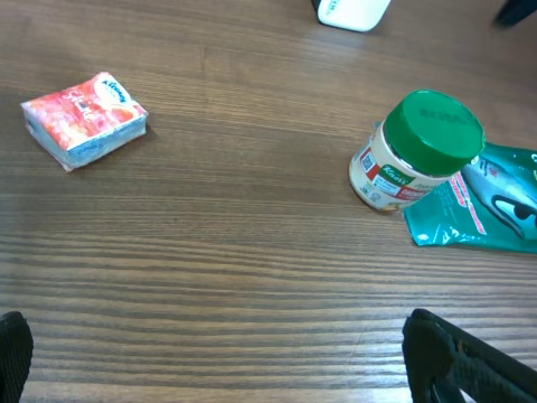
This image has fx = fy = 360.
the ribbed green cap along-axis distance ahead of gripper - 18.3 centimeters
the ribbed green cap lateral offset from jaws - 15.2 centimeters right
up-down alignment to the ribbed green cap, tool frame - 0.7 centimeters up
